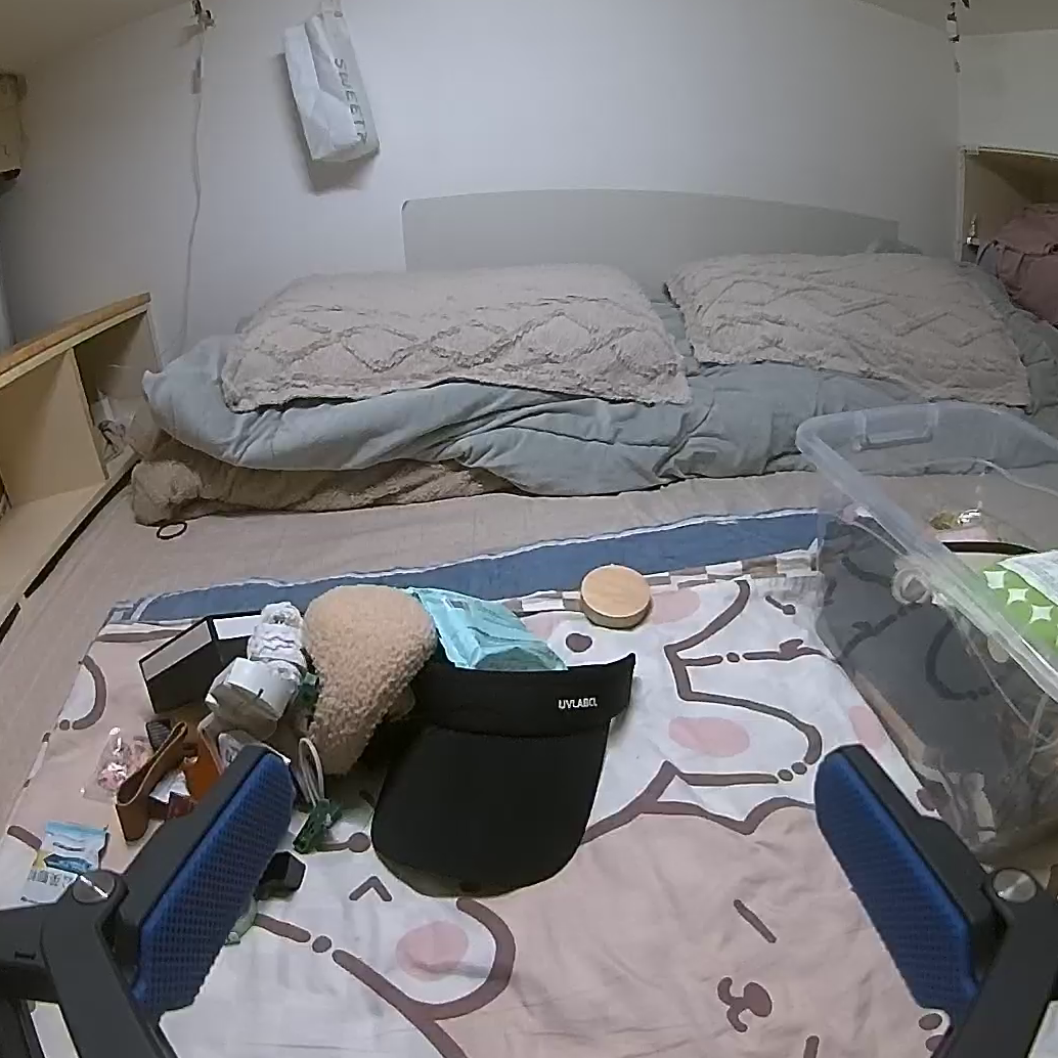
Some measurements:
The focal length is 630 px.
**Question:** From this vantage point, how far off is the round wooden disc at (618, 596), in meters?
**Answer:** 0.596 meters.

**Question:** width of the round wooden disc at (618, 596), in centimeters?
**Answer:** 6.9 centimeters.

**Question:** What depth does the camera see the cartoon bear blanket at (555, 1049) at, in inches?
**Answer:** 10.7 inches.

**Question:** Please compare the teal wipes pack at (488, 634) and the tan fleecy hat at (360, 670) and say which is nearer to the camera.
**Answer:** The tan fleecy hat.

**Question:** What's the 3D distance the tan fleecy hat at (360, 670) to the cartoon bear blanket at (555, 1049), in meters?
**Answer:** 0.271 meters.

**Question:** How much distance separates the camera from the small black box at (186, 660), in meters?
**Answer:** 0.434 meters.

